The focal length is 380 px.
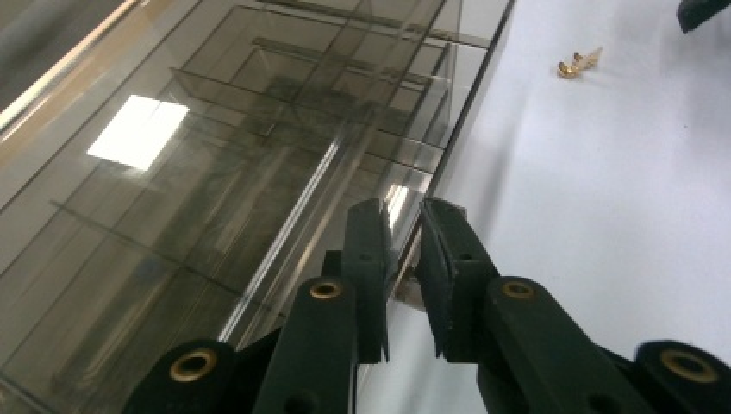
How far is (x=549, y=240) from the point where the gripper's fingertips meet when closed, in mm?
128

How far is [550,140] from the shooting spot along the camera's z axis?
0.230 meters

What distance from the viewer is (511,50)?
0.868ft

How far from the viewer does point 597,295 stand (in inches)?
7.42

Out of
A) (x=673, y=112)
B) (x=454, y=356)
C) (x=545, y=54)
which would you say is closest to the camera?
(x=454, y=356)

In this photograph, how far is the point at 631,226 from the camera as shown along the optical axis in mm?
202

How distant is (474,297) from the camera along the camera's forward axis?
0.076 m

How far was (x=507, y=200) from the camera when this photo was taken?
0.215m

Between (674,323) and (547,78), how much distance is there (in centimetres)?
16.2

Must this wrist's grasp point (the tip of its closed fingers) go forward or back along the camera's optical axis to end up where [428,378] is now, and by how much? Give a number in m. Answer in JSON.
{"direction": "forward", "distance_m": 0.066}

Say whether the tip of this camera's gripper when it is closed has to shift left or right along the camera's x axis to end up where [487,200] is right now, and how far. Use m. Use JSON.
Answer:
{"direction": "right", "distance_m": 0.061}

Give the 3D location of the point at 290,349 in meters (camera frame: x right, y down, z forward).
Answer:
(-0.011, 0.021, 0.057)

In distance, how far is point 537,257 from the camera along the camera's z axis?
0.655ft

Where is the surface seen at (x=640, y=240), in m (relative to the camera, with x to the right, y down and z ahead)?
(0.147, 0.018, 0.199)

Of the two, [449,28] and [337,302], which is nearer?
[337,302]

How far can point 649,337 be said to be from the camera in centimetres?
17.8

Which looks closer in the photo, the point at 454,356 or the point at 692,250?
the point at 454,356

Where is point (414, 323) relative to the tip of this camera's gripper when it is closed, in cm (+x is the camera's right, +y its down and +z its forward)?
(1.5, 5.2, 7.7)

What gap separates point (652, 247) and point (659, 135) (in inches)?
2.98

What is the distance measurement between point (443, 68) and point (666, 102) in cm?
15.4

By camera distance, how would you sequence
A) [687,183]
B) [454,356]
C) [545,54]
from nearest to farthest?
1. [454,356]
2. [687,183]
3. [545,54]

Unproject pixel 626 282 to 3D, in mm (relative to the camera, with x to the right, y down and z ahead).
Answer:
(134, 38, 190)

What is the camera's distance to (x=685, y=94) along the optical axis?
23.6 cm

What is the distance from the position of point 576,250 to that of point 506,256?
37 millimetres

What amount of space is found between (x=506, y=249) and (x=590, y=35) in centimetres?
17.9

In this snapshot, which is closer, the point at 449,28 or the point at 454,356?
the point at 454,356

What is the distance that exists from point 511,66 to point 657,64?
0.312 feet
